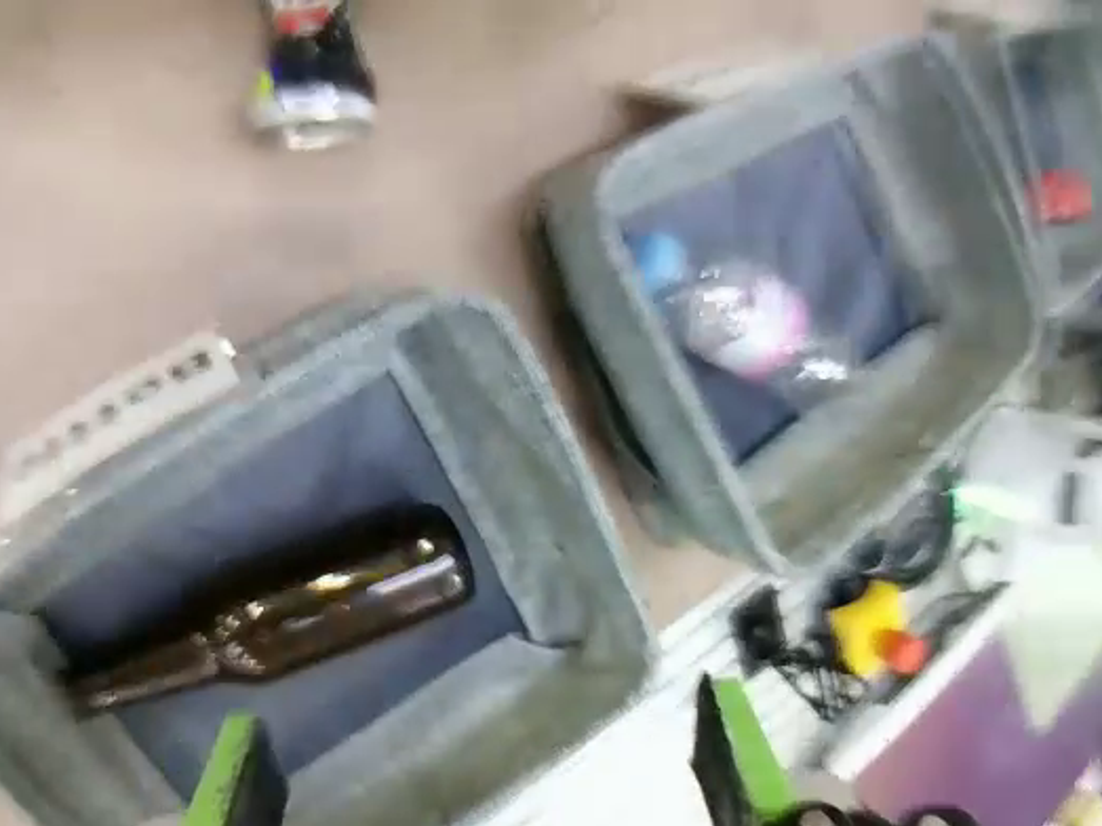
- Edge to edge, how wide is the brown bottle?
- approximately 5.4 centimeters
- What's the depth to the brown bottle?
- approximately 32.8 centimeters
